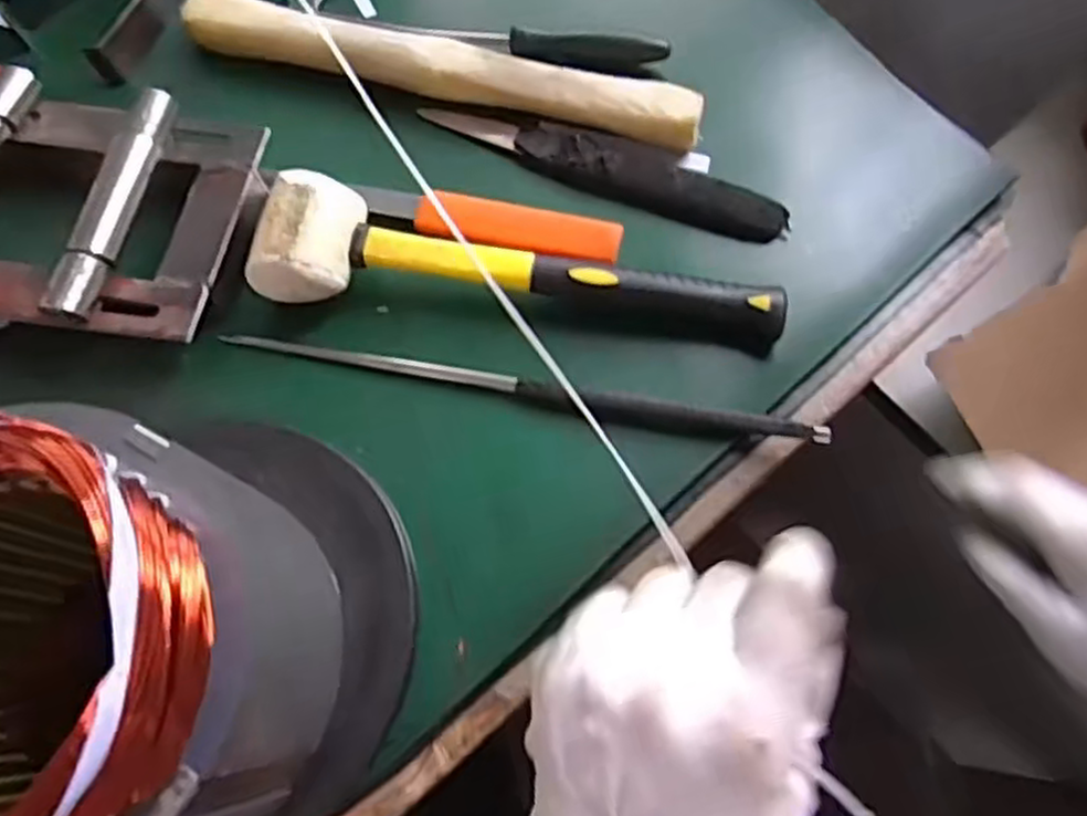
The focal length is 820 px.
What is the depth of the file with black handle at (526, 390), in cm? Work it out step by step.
Edges: (220, 340), (829, 440)
True size ≈ 32.8 cm
Size in pixels = √((829 − 220)² + (440 − 340)²) = 617 px
Depth = focal length × true size / size in pixels = 820 × 32.8 / 617 = 43.6 cm
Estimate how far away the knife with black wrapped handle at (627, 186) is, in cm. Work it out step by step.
Edges: (426, 109), (791, 226)
True size ≈ 23.6 cm
Size in pixels = √((791 − 426)² + (226 − 109)²) = 383 px
Depth = focal length × true size / size in pixels = 820 × 23.6 / 383 = 50.5 cm
